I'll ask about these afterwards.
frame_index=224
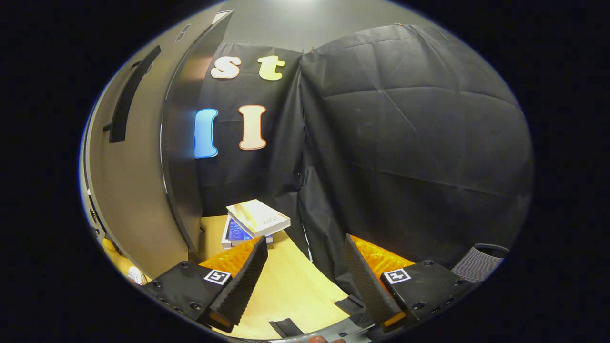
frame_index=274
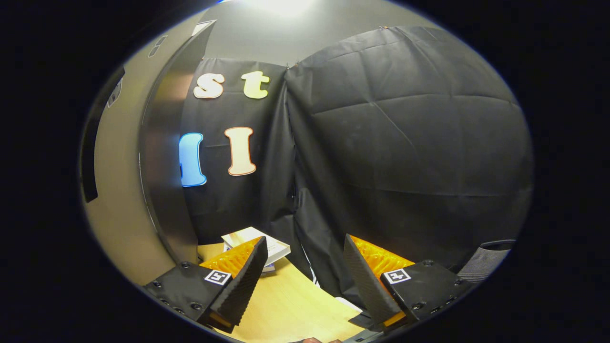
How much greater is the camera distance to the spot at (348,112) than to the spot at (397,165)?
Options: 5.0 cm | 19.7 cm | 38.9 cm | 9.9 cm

9.9 cm

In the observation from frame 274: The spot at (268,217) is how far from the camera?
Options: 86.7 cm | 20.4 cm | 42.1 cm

86.7 cm

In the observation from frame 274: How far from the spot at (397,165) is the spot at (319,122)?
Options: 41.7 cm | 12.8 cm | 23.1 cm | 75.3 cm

41.7 cm

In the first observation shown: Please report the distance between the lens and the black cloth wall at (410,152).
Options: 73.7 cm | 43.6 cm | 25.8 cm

43.6 cm

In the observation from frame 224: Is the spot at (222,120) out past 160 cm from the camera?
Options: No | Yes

No

